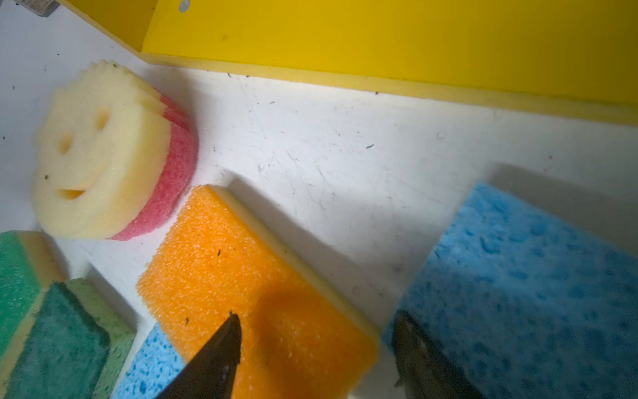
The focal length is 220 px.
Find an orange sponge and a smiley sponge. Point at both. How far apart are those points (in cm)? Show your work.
Orange sponge: pixel (222, 266), depth ~ 11.2 cm
Smiley sponge: pixel (116, 142), depth ~ 12.3 cm
Gap in the image plane ~ 8.8 cm
Depth gap = 12.3 - 11.2 = 1.1 cm
Distance = sqrt(gap in the image plane**2 + depth gap**2) = sqrt(8.8**2 + 1.1**2) = 8.9 cm
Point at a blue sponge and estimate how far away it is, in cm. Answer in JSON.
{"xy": [521, 297], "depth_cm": 7.7}
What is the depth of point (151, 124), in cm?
12.3
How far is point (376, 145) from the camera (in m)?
0.115
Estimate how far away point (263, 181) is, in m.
0.133
